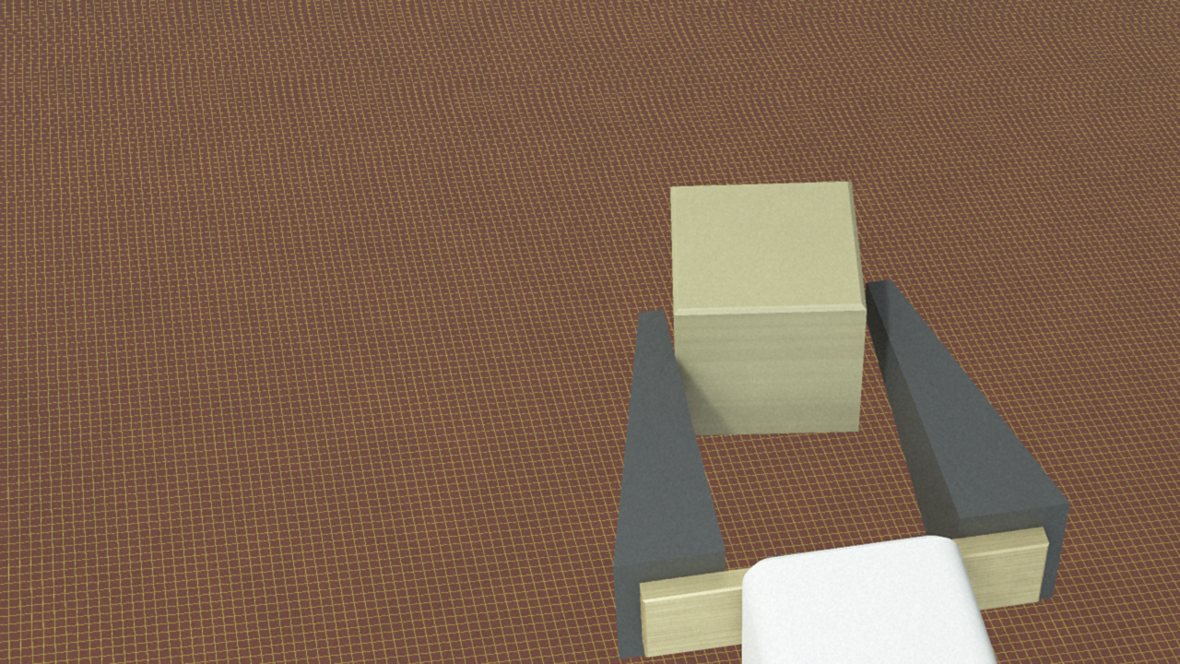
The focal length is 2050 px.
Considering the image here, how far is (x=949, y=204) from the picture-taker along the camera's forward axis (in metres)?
2.202

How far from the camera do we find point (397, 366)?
1.942 m

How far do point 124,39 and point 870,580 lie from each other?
198.4 cm

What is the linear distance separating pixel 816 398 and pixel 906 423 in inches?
1.19

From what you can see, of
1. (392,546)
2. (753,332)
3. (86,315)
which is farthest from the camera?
(86,315)

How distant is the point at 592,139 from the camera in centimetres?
224.3

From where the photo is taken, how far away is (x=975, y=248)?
2146 mm

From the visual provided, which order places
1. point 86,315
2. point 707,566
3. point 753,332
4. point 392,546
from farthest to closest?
point 86,315 > point 392,546 > point 753,332 > point 707,566

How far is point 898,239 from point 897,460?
0.336 meters

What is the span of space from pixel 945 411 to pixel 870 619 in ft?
0.252

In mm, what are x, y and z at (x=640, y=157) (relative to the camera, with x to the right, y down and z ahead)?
(54, -189, 2225)

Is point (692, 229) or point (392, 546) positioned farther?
point (392, 546)

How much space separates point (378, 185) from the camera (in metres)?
2.152

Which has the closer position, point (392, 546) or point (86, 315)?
point (392, 546)

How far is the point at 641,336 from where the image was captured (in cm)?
55.2

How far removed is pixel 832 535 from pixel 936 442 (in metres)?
1.320

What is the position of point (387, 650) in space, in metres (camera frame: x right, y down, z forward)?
(-0.166, 0.261, 1.680)

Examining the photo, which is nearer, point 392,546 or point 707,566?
point 707,566

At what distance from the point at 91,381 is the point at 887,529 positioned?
739mm

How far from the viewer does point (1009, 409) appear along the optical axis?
6.431 ft

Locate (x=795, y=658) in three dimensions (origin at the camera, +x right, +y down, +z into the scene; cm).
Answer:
(4.6, 7.3, 45.7)

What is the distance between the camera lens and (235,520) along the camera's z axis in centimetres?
177.7

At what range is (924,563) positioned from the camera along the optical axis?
0.473 m
